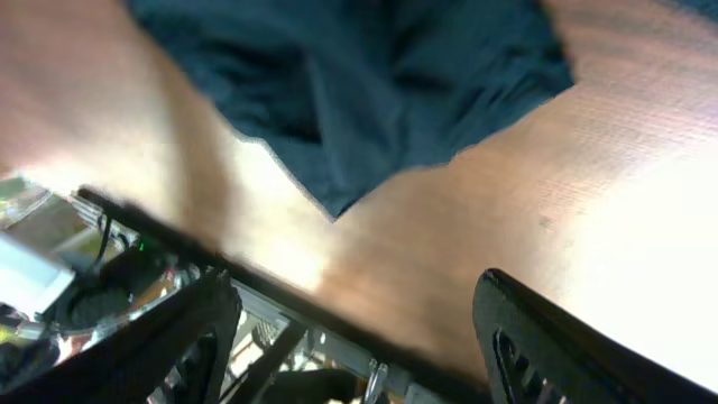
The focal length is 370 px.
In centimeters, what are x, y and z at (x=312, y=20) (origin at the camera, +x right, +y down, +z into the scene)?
(-2.6, -10.9, 22.0)

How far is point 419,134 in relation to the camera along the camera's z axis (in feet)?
0.769

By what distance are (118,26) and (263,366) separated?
0.354 metres

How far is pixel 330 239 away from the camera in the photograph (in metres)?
0.346

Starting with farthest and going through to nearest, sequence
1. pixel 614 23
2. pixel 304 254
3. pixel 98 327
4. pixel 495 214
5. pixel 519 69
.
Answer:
pixel 98 327 → pixel 304 254 → pixel 495 214 → pixel 519 69 → pixel 614 23

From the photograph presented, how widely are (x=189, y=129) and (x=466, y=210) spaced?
0.284 metres

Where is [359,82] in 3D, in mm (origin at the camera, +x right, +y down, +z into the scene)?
(2, -75, 230)

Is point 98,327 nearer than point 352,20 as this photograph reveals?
No

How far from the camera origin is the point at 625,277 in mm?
220

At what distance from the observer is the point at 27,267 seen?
38.9cm

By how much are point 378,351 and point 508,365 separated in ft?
1.149

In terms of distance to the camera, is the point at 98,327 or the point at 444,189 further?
the point at 98,327

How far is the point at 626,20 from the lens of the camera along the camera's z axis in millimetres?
161

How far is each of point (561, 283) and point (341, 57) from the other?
0.208m

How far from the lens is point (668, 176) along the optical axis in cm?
18.2

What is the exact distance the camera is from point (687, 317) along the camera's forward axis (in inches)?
8.46

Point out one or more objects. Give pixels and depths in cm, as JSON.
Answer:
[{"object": "shorts", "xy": [370, 77], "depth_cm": 22.5}]

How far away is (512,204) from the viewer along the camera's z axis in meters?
0.233
